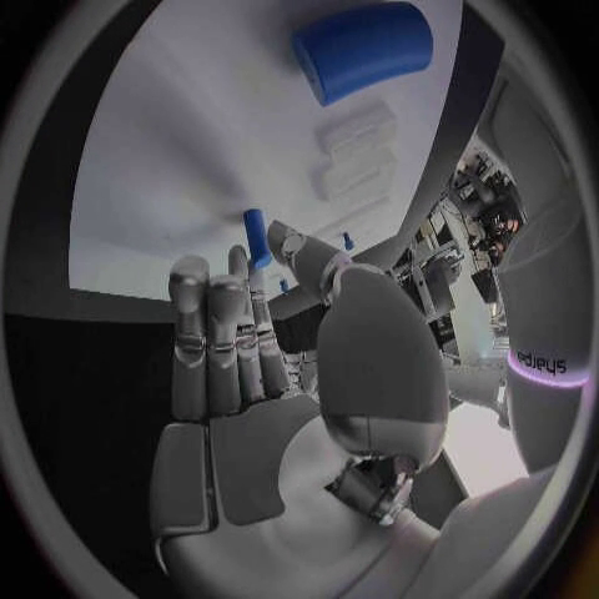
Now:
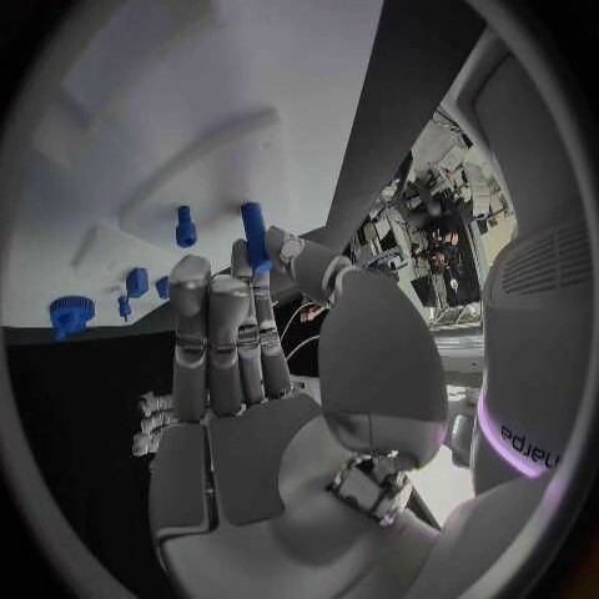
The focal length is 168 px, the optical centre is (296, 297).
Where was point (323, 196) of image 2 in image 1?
[398, 219]
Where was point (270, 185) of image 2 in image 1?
[377, 219]
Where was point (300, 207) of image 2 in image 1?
[386, 226]
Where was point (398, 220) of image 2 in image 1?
[453, 211]
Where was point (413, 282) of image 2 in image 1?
[474, 276]
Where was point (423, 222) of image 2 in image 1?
[478, 211]
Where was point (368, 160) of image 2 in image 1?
[421, 198]
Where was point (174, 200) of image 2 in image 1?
[343, 228]
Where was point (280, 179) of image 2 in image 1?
[382, 216]
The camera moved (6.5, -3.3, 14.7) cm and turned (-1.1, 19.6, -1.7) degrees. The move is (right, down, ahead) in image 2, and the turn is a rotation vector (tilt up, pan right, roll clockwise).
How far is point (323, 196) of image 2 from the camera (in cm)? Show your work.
In image 1: (398, 219)
Lens distortion: too large to triangulate
Depth by eye ≈ 15.9 cm
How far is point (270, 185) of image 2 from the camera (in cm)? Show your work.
In image 1: (377, 219)
Lens distortion: too large to triangulate
Depth by eye ≈ 11.4 cm
